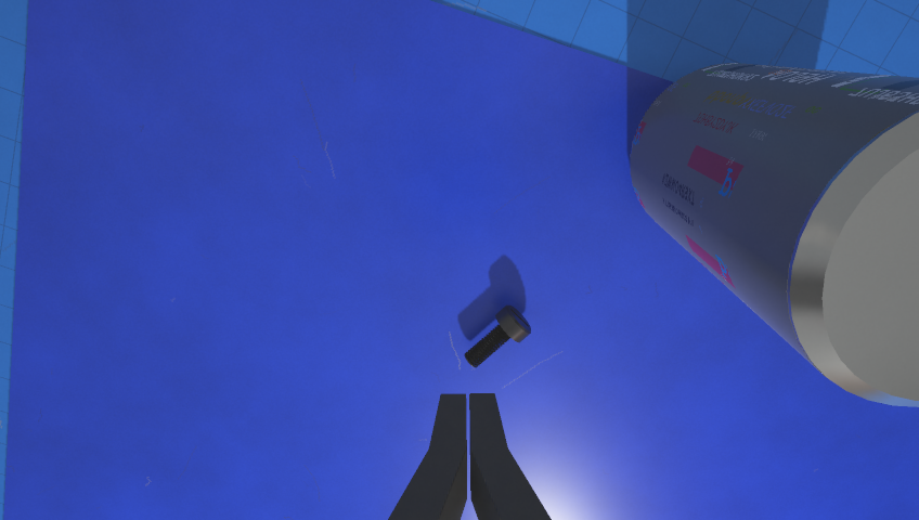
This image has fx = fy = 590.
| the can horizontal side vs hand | right |
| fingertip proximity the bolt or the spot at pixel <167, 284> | the bolt |
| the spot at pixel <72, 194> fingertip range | 182 millimeters |
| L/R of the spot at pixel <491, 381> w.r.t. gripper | right |
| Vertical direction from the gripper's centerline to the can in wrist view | up |
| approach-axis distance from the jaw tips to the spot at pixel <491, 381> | 89 millimeters |
